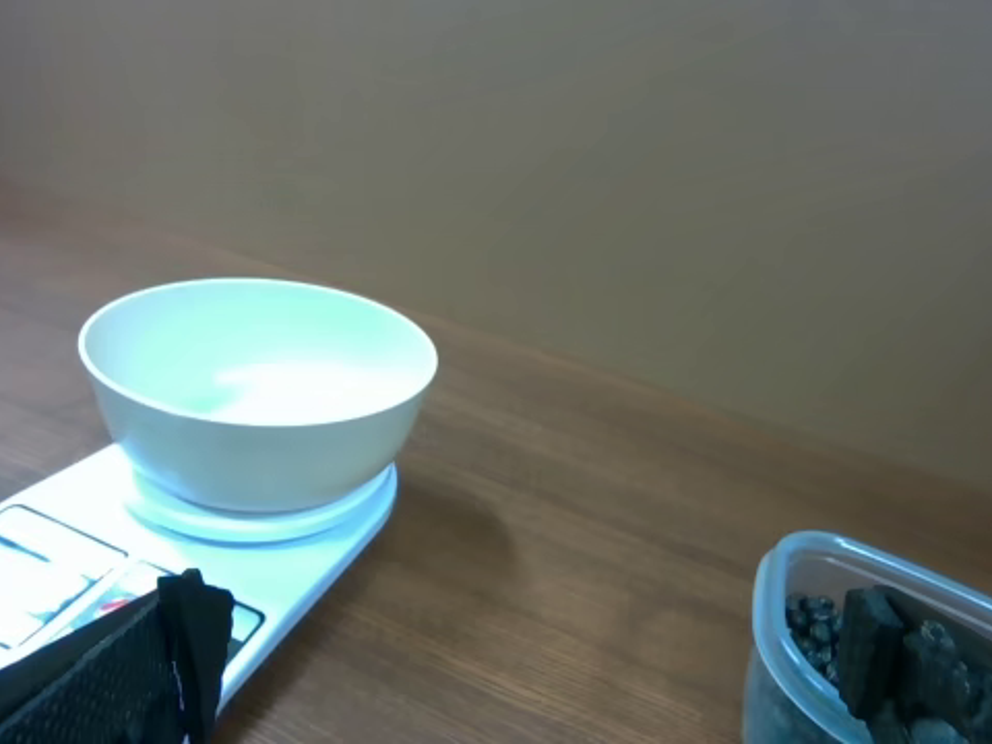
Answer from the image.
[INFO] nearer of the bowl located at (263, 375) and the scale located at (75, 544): the scale
